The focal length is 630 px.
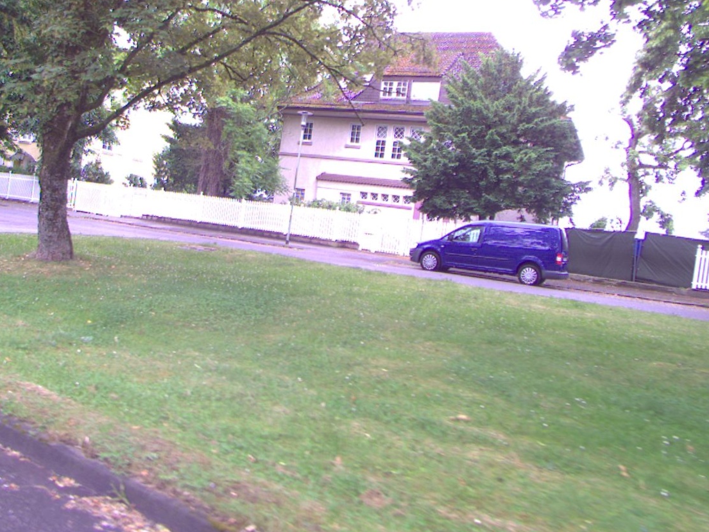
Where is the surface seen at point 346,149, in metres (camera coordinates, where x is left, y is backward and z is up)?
(0.50, -34.76, 6.16)

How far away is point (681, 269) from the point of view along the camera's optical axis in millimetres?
22605

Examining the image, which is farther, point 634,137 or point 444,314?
point 634,137

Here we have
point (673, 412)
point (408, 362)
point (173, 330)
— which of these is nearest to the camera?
point (673, 412)

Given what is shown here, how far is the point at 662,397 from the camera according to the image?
627cm

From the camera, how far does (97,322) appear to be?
280 inches

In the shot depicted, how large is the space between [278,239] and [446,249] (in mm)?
9844

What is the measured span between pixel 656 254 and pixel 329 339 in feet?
60.8

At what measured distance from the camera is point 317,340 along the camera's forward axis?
7.55 metres

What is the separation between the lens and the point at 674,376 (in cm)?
715

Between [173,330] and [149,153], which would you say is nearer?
[173,330]

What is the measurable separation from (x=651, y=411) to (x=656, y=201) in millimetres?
38575

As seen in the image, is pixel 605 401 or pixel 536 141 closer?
pixel 605 401

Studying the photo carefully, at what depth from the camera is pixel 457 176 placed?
24.8 metres

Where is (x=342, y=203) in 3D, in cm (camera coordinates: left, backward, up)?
(60, -2951, 283)

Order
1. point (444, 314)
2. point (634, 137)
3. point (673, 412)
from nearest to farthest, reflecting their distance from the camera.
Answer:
point (673, 412) < point (444, 314) < point (634, 137)

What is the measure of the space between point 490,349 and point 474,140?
1833cm

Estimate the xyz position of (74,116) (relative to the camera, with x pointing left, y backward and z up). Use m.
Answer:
(4.39, -9.46, 2.26)

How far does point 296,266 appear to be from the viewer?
46.5 feet

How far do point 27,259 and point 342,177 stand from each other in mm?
25156

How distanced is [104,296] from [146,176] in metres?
46.2

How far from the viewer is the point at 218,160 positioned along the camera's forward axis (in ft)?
101

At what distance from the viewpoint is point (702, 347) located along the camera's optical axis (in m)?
9.28
